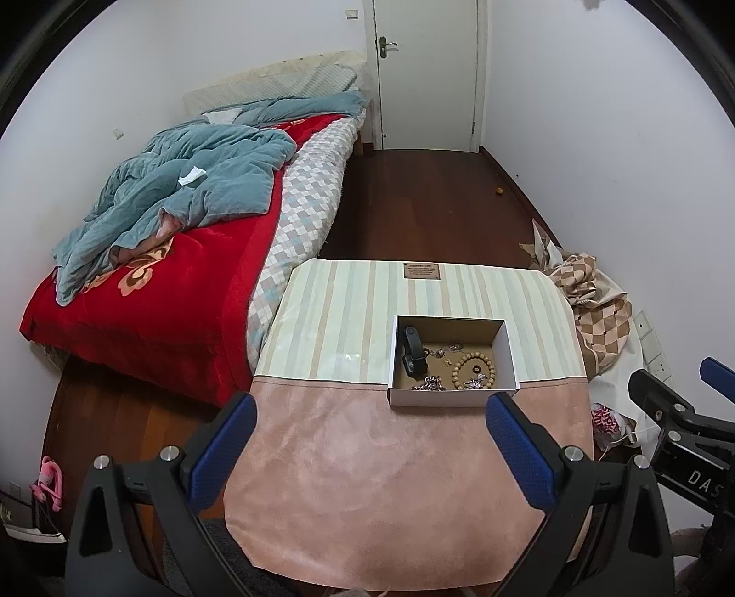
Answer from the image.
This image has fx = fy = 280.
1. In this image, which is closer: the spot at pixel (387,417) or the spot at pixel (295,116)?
the spot at pixel (387,417)
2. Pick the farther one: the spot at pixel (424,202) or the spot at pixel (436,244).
the spot at pixel (424,202)
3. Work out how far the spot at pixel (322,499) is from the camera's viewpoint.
about 1.1 feet
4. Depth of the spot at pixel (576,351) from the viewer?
about 1.4 feet
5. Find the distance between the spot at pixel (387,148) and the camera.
about 7.2 feet
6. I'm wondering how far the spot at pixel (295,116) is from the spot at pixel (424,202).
about 3.3 feet
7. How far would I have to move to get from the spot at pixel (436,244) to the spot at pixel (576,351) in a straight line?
about 3.3 feet
